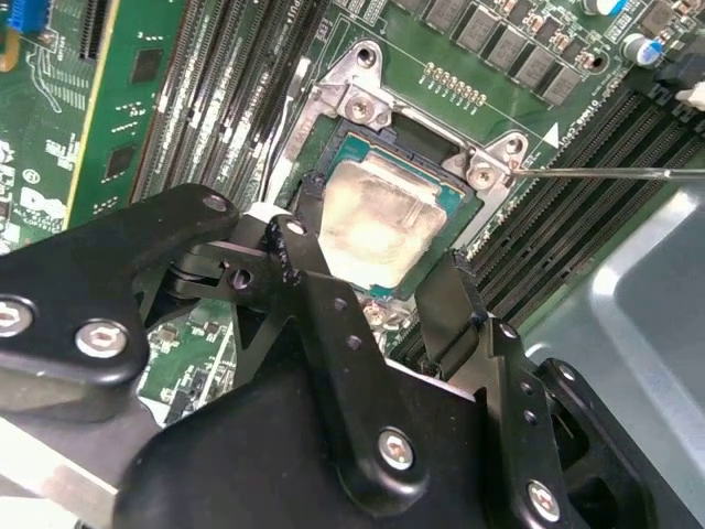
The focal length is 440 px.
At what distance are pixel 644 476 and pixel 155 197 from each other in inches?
4.59

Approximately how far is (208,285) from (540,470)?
0.075 metres

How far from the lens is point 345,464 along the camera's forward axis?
6.0cm

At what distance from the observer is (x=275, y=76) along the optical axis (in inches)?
5.10

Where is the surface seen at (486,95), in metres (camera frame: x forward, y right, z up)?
(0.133, 0.042, 0.051)

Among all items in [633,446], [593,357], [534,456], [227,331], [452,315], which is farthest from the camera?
[227,331]

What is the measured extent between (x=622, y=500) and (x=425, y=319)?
0.071 meters

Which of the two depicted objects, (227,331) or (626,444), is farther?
(227,331)

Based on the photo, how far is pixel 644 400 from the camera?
0.138 metres

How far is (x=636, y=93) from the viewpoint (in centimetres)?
12.9

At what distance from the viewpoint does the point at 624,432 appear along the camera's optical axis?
0.099 metres

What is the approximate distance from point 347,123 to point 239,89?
3.4 cm

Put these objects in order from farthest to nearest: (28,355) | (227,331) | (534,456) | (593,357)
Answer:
(227,331), (593,357), (534,456), (28,355)

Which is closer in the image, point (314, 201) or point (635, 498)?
point (635, 498)

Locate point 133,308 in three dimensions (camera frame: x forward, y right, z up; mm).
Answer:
(66, -33, -7)

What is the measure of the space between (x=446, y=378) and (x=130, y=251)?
0.083m

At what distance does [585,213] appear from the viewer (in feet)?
0.513

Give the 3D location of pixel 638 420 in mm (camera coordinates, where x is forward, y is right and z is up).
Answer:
(137, 91, -50)

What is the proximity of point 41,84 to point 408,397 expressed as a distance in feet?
0.461

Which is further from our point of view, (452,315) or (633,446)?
(452,315)

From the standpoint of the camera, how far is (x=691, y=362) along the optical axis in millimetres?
132

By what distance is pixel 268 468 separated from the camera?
0.057m

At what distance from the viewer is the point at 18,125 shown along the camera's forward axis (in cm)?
13.8
